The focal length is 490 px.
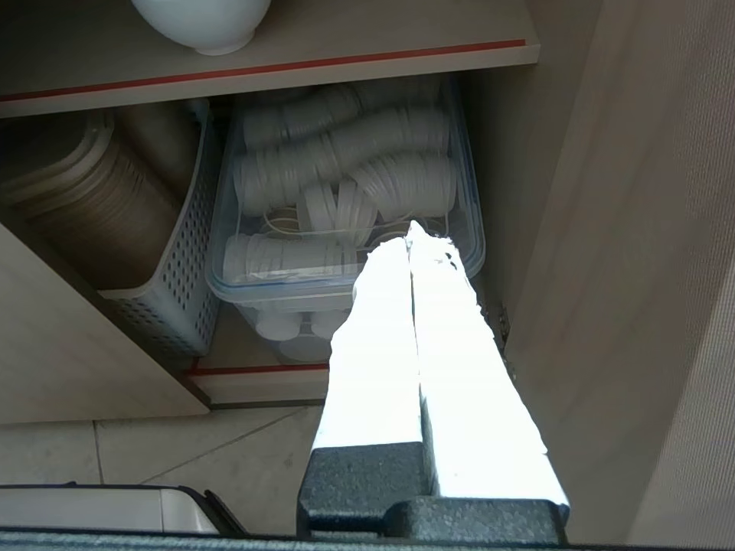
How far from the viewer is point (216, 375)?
660 mm

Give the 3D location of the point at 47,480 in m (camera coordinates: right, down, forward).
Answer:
(-0.475, 0.305, 0.723)

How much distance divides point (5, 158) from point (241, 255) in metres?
0.25

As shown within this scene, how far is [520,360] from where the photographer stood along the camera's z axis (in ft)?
1.62

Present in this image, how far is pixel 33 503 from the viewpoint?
1.541ft

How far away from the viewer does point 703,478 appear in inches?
8.02

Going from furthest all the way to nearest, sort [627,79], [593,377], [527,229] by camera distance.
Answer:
[527,229]
[593,377]
[627,79]

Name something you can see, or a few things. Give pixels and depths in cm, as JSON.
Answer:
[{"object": "perforated grey basket", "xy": [175, 267], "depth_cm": 59.9}]

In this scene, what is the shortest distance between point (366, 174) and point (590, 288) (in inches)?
13.69

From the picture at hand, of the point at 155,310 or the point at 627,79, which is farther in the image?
the point at 155,310

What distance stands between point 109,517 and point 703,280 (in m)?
0.51

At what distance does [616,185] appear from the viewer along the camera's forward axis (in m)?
0.23

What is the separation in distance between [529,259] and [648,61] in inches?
9.36

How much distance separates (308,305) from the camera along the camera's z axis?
536 mm

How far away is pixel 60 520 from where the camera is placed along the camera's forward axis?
0.46 m

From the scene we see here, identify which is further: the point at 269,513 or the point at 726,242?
the point at 269,513

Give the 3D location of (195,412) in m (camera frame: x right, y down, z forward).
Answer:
(-0.243, 0.194, 0.692)

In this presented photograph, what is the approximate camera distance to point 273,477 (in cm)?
69.2
